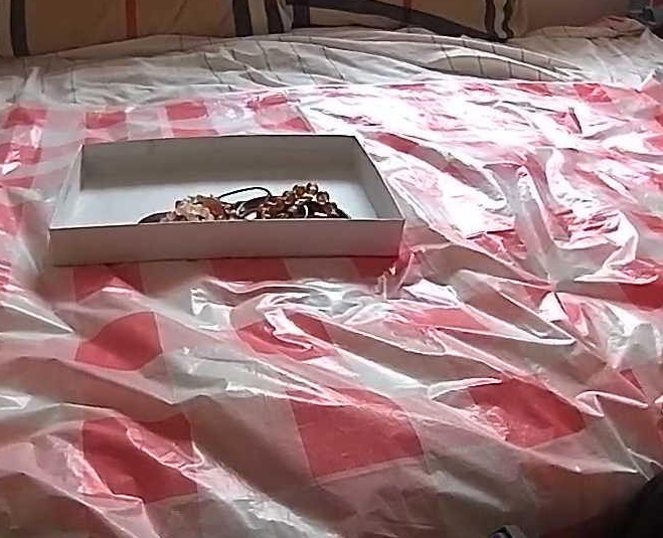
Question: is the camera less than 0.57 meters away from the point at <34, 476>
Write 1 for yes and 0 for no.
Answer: 1

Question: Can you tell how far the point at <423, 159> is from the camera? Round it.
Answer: 0.68 meters.

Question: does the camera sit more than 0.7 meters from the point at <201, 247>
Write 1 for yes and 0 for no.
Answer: 0

